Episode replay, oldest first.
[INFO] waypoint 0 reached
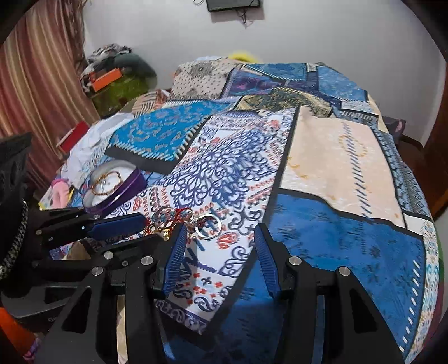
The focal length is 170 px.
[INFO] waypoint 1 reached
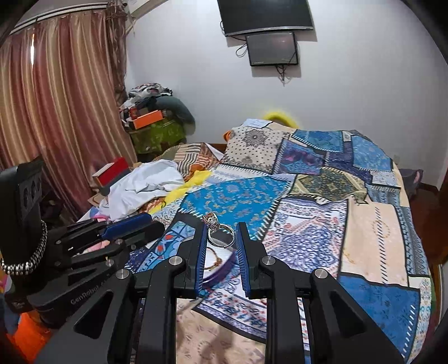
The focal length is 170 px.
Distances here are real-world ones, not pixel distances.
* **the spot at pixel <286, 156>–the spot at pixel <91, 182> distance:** 69 inches.
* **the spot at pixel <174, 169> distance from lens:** 41 inches.
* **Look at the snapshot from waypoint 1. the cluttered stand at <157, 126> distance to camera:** 59 inches.
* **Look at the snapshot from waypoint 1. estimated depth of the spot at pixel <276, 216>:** 14 inches.
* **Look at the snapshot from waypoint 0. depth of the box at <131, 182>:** 8 inches.
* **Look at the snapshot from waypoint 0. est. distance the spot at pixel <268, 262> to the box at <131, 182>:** 8 inches.
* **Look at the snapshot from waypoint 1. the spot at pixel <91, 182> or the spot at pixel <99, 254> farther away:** The spot at pixel <91, 182>.
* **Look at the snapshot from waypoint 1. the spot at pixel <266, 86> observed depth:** 50 inches.
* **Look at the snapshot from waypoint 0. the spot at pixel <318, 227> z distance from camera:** 5 inches.
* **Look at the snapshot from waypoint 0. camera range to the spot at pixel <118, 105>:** 50 inches.
